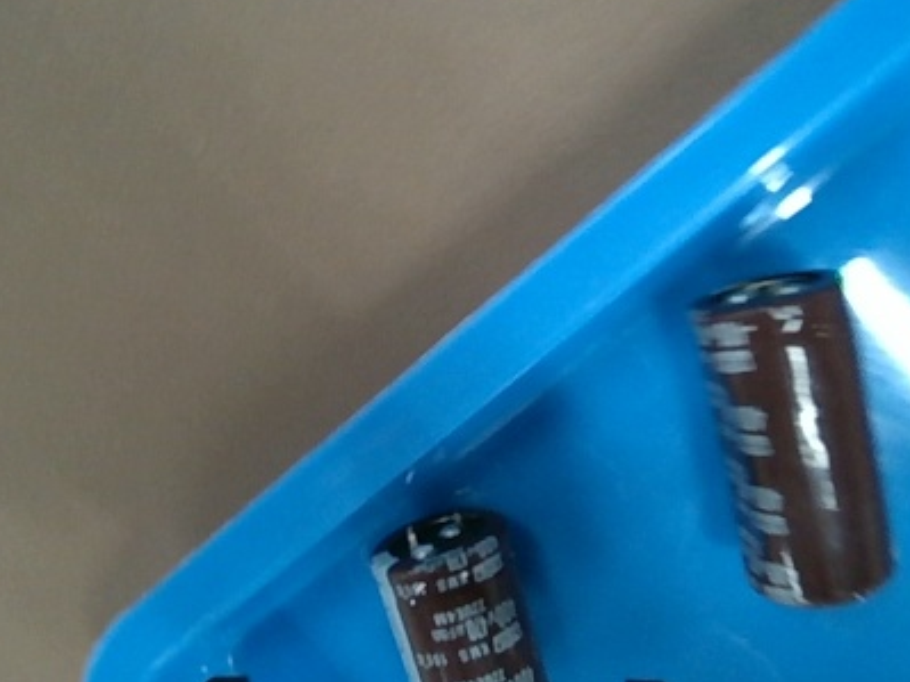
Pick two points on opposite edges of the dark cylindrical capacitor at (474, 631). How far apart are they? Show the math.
Real span ~ 2.6 cm
Edge pixels: (403, 653), (525, 617)
Span in the image = sqrt((525 - 403)**2 + (653 - 617)**2) = 127 px
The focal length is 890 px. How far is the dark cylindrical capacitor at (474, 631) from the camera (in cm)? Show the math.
Distance from the camera = focal length * real span / span in the image = 890 * 2.6 / 127 = 18.2 cm
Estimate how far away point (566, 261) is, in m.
0.154
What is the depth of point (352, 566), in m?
0.207
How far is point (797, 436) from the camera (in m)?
0.160
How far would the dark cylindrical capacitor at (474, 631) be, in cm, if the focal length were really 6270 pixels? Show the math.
Distance from the camera = focal length * real span / span in the image = 6270 * 2.6 / 127 = 128.4 cm
